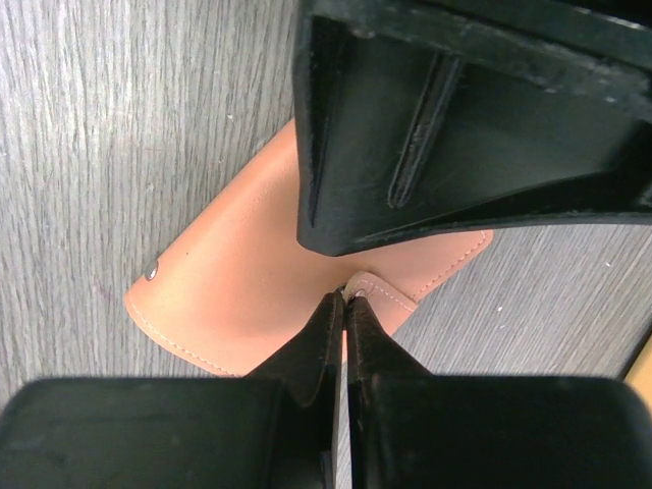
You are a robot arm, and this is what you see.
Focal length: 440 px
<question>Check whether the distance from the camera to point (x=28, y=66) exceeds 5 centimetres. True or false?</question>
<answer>true</answer>
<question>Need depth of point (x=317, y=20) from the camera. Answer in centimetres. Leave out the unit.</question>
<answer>6.4</answer>
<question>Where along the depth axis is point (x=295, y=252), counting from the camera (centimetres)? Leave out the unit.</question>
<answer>14.5</answer>
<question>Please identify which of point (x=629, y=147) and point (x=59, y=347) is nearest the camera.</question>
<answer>point (x=629, y=147)</answer>
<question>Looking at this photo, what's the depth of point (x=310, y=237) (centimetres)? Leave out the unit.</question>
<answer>12.5</answer>
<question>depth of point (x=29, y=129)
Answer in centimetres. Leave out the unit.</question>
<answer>12.5</answer>
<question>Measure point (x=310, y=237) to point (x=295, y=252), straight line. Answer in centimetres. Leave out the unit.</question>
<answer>2.1</answer>
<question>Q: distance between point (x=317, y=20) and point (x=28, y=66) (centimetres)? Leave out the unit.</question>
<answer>9.4</answer>
